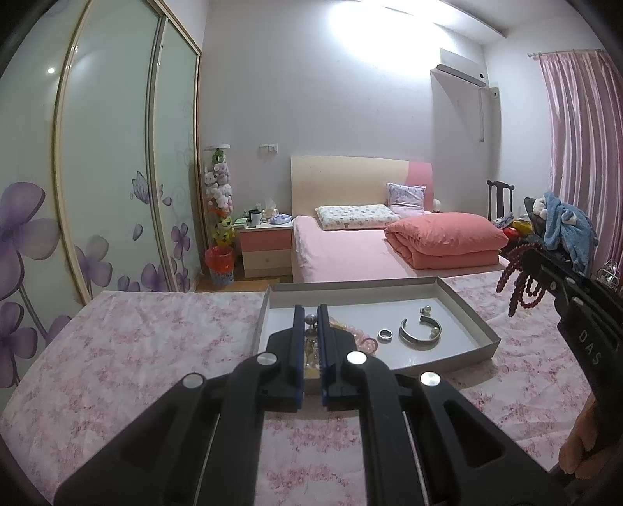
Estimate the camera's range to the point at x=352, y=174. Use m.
2.159 metres.
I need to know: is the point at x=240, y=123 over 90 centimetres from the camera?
Yes.
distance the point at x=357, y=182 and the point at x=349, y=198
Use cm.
17.8 centimetres.
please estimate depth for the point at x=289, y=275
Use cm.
209.5 centimetres.
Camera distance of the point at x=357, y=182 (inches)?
85.9 inches.
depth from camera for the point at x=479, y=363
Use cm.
24.6 centimetres.
